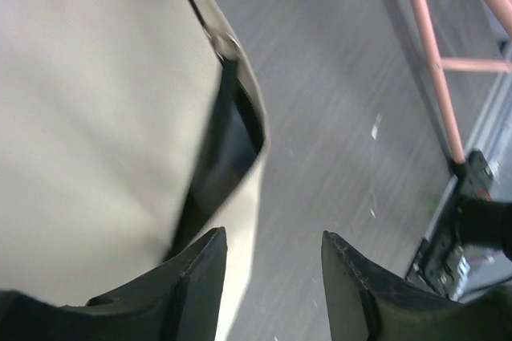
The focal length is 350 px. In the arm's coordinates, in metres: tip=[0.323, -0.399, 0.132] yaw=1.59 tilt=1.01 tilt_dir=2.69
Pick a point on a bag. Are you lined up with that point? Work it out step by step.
Bag: pixel (95, 98)
Where the gripper would land if it went straight down: (180, 217)
Error right in the picture: about -0.053 m
Error up in the picture: about 0.074 m
Picture right, in the arm's axes = (cos(yaw), sin(yaw)) = (cos(1.59), sin(1.59)) = (-0.019, 1.000)
Picture up, in the arm's axes = (-sin(yaw), cos(yaw)) = (-1.000, -0.019)
Move = error right * picture right + error up * picture up = -0.053 * (-0.019, 1.000) + 0.074 * (-1.000, -0.019) = (-0.073, -0.054) m
New position = tip + move = (0.323, -0.399) + (-0.073, -0.054) = (0.250, -0.453) m
Length of the move = sqrt((-0.073)^2 + (-0.054)^2) = 0.091 m
Lined up (within 0.02 m)? 0.091 >= 0.02, so no
